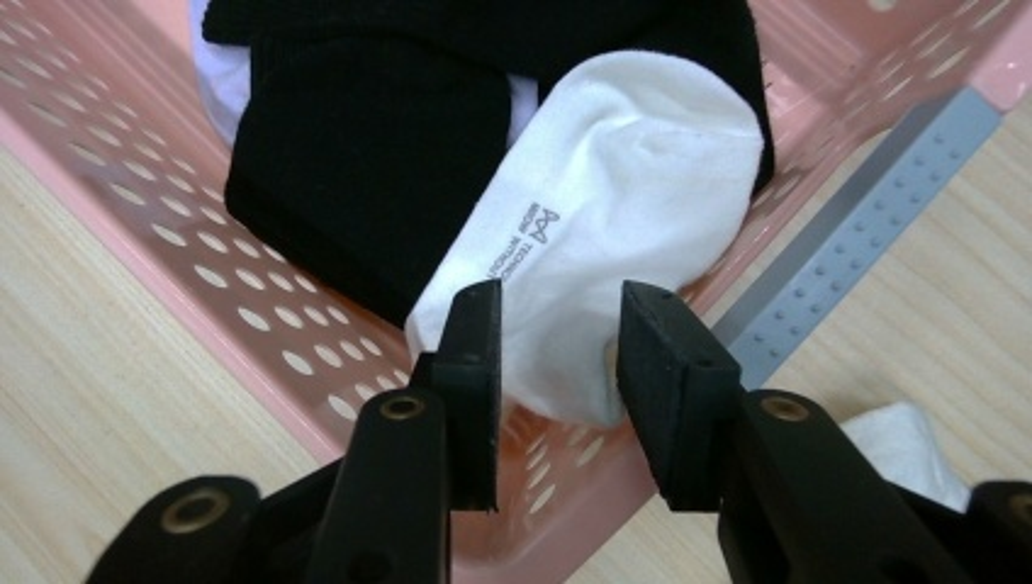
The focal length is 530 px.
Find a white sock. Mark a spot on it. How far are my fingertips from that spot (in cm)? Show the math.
Where the fingertips would meet: at (556, 332), depth ≈ 11.2 cm
White sock: at (614, 203), depth ≈ 16.5 cm
Forward = object depth − fingertip depth = 16.5 − 11.2 = 5.3 cm
Right of the fingertips ≈ 2.2 cm
Down from the fingertips ≈ -3.6 cm
Total distance = √(forward² + right² + down²) = √(5.3² + 2.2² + (-3.6)²) = 6.8 cm
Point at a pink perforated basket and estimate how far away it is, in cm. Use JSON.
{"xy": [105, 127], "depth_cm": 15.3}
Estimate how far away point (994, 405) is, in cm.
17.8
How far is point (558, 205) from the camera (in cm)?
17.2
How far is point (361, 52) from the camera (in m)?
0.168
